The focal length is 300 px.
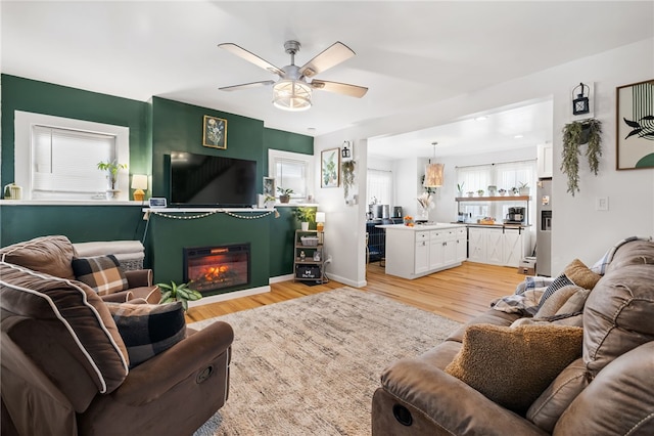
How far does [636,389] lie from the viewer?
2.21ft

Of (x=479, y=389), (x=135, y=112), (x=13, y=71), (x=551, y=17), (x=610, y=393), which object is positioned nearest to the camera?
(x=610, y=393)

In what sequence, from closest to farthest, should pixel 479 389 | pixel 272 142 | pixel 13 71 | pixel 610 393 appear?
pixel 610 393, pixel 479 389, pixel 13 71, pixel 272 142

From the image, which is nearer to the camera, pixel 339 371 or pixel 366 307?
pixel 339 371

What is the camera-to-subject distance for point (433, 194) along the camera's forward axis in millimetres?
8125

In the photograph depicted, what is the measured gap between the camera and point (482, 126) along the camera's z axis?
5.02 m

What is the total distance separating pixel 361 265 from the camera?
15.8 ft

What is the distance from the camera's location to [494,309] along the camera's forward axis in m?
2.21

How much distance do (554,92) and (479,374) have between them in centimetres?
294

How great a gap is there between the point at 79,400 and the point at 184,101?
3.62 m

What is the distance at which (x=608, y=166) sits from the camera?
251 cm

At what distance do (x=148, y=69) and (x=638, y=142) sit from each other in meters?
4.34

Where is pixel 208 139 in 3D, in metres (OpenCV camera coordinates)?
(-1.62, -1.08, 4.06)

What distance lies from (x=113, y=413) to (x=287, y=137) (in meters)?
4.68

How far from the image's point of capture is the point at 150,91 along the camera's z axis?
3451 millimetres

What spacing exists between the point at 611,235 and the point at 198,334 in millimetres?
3247

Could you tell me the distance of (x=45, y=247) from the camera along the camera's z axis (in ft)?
6.56

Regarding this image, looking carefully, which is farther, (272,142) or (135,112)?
(272,142)

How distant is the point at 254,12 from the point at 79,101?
272cm

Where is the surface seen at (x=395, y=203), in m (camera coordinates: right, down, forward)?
(1.98, -0.43, 8.49)

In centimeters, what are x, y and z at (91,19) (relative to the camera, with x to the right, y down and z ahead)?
(-169, -142, 212)

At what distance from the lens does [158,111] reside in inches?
143

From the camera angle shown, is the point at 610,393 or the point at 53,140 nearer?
the point at 610,393
